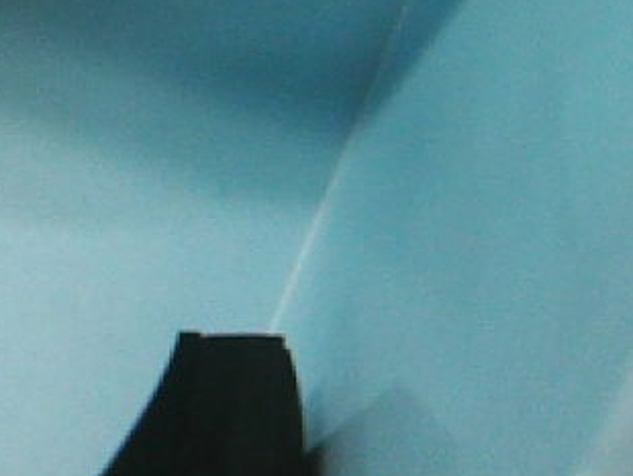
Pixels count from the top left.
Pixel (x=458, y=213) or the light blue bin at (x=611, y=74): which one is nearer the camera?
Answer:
the light blue bin at (x=611, y=74)
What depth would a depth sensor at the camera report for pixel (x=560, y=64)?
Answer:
8.7 centimeters
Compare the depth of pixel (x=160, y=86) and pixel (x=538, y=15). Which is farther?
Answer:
pixel (x=160, y=86)
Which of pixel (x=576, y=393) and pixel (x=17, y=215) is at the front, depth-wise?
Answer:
pixel (x=576, y=393)
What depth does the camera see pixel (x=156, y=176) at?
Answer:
15.9 centimeters
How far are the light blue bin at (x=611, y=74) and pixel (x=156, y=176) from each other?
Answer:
9.6 centimeters
